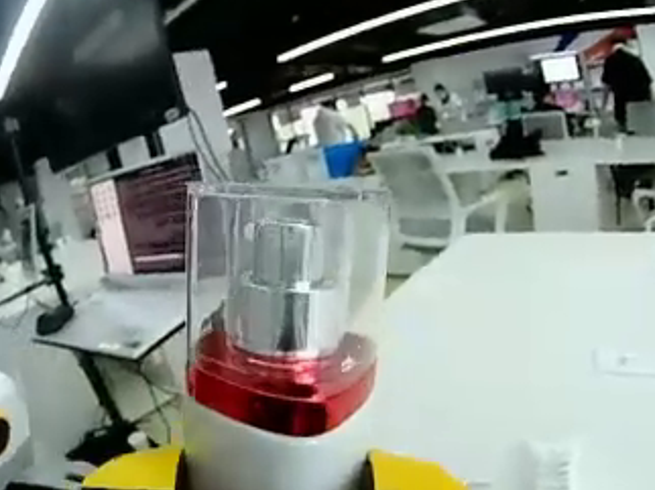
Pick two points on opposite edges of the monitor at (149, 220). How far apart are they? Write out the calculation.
Real size ≈ 20.8 cm
Endpoints: (142, 166), (157, 270)
Apparent size = √((157 - 142)² + (270 - 166)²) = 105 px
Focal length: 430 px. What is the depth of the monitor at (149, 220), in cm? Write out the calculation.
Distance from the camera = focal length · real size / apparent size = 430 · 20.8 / 105 = 85.2 cm
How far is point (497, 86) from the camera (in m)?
4.462
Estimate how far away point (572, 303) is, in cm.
60.1
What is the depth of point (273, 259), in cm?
8.7
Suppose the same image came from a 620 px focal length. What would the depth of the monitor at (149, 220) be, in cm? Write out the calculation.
Distance from the camera = focal length · real size / apparent size = 620 · 20.8 / 105 = 122.8 cm
